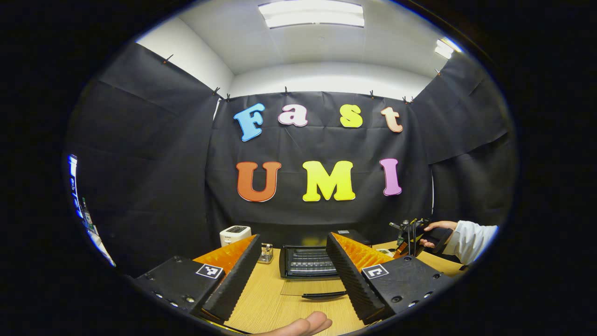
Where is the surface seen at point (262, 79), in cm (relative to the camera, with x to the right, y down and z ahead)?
(-48.3, -147.1, 170.7)

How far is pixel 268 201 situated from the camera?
0.913m

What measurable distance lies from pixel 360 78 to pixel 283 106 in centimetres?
125.0

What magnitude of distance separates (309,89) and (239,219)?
53.49 inches

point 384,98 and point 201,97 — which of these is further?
point 384,98

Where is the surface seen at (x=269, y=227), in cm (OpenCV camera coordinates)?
(-16.7, 40.4, 86.5)

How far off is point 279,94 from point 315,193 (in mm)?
979

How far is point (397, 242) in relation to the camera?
0.541 metres

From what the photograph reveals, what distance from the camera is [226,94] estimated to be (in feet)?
3.790

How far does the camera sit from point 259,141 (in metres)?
1.029

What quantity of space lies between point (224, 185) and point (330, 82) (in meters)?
1.775

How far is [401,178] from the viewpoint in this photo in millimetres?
887

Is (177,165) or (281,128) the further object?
(281,128)

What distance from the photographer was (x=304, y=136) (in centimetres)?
103.0

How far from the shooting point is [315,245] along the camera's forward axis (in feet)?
1.455

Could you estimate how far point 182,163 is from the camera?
0.733 metres

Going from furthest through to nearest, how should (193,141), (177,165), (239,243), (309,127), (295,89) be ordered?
(295,89), (309,127), (193,141), (177,165), (239,243)

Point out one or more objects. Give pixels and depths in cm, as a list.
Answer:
- white toaster [234, 235]: 59.1 cm
- open oven [310, 261]: 54.2 cm
